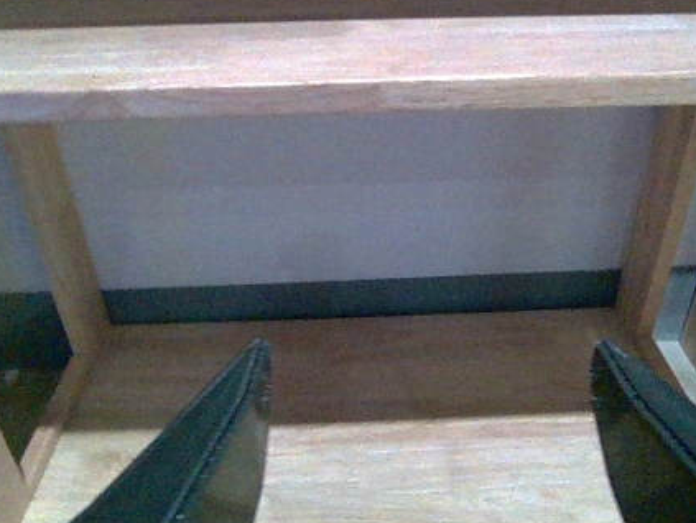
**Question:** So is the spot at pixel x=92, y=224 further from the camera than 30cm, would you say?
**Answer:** Yes.

